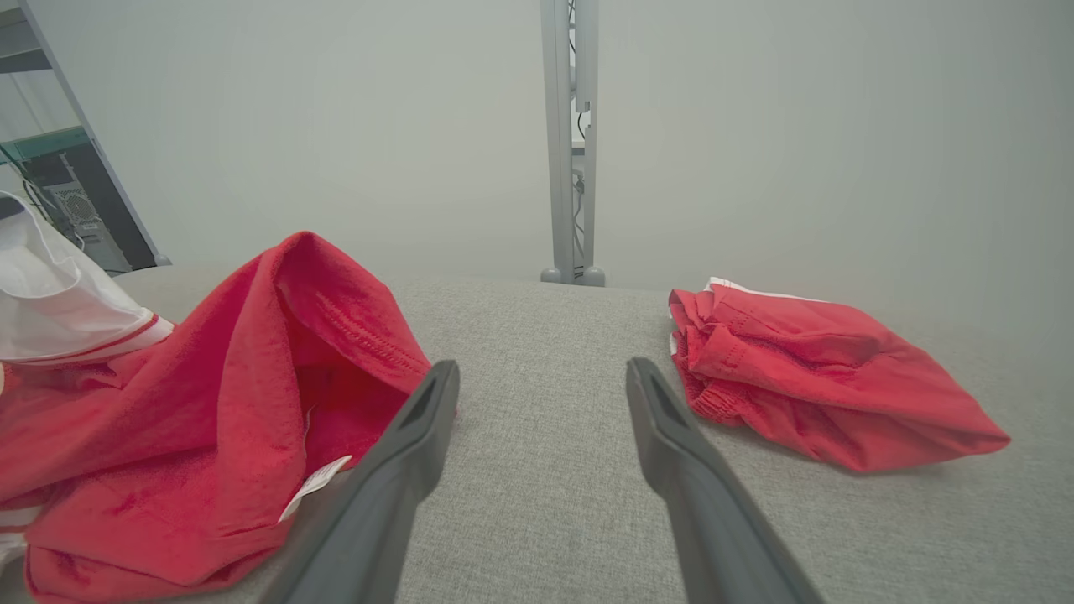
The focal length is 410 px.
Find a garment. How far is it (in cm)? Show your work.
Location: (211, 394)
Endpoints: (166, 336), (265, 558)
Size in pixels = sqrt((265 - 166)^2 + (558 - 336)^2) = 243 px
True size: about 11.0 cm
Distance from the camera = focal length * true size / size in pixels = 410 * 11.0 / 243 = 18.6 cm
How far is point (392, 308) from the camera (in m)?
0.205
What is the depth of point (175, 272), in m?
0.530
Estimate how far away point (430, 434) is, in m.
0.081
